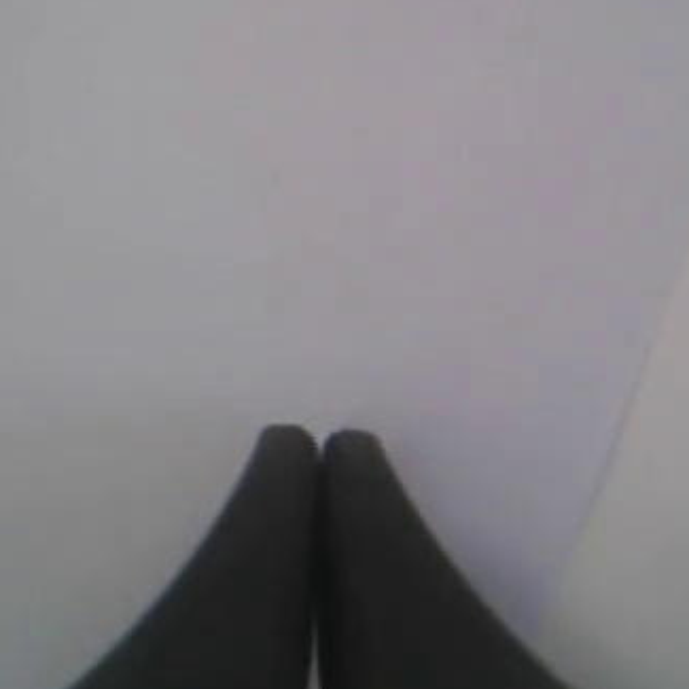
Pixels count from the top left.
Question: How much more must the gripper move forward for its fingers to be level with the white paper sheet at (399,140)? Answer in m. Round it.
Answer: Counting only the direction the gripper points, the white paper sheet at (399,140) is ahead of the jaw tips by 0.04 m.

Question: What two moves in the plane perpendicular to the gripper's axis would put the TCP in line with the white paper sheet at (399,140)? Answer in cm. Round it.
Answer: The sideways and vertical offset from the gripper's axis to the white paper sheet at (399,140) is 1 cm to the right and 4 cm up.

